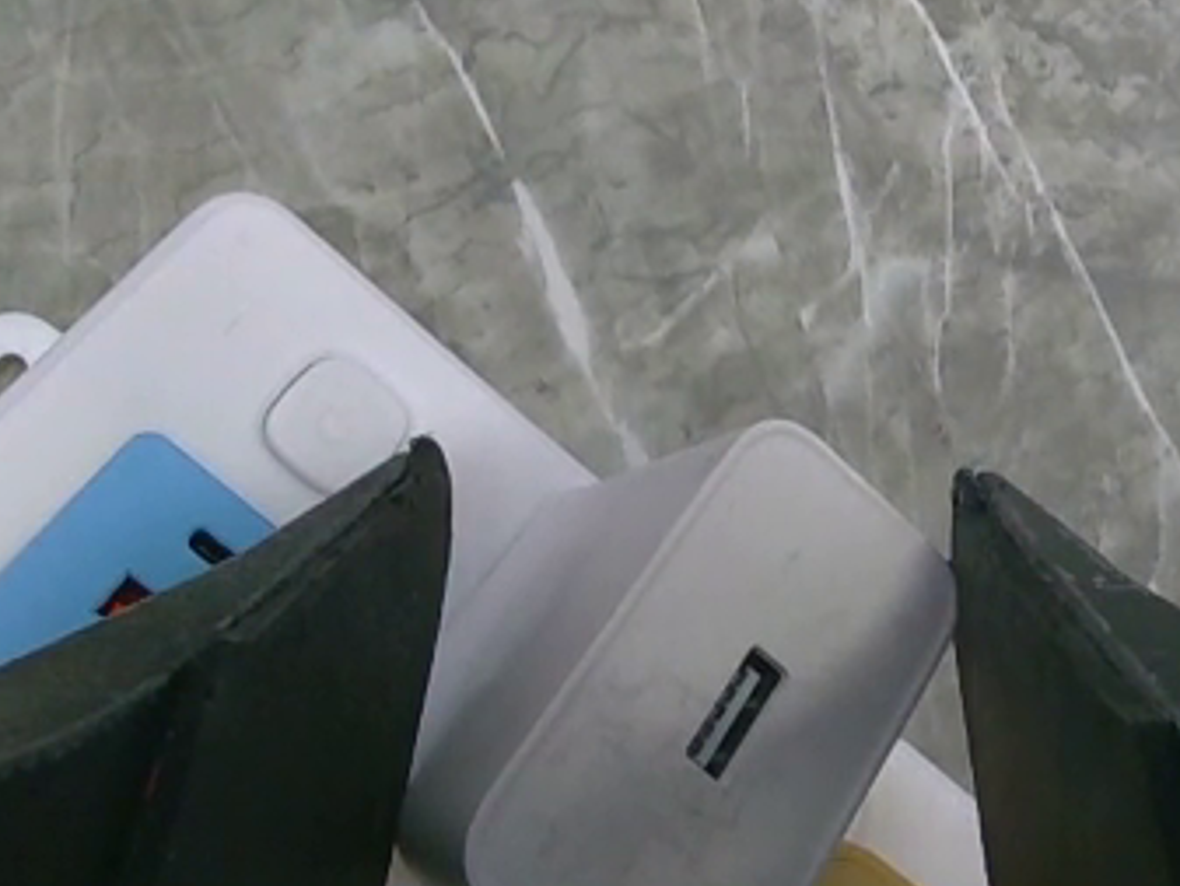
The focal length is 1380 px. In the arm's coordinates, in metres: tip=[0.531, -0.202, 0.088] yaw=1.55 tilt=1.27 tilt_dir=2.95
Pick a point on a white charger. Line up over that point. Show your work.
White charger: pixel (691, 670)
Going straight down, the gripper lands at: (697, 493)
Gap right in the picture ≈ -0.007 m
Gap up in the picture ≈ -0.020 m
Picture right, in the arm's axes = (cos(yaw), sin(yaw)) = (cos(1.55), sin(1.55)) = (0.021, 1.000)
Picture up, in the arm's axes = (-sin(yaw), cos(yaw)) = (-1.000, 0.021)
Move = gap right × picture right + gap up × picture up = -0.007 × (0.021, 1.000) + (-0.020) × (-1.000, 0.021) = (0.020, -0.007) m
New position = tip + move = (0.531, -0.202) + (0.020, -0.007) = (0.551, -0.209) m
Length of the move = √(0.020² + (-0.007)²) = 0.021 m
Lined up to begin with (within 0.02 m)? 0.021 ≥ 0.02, so no
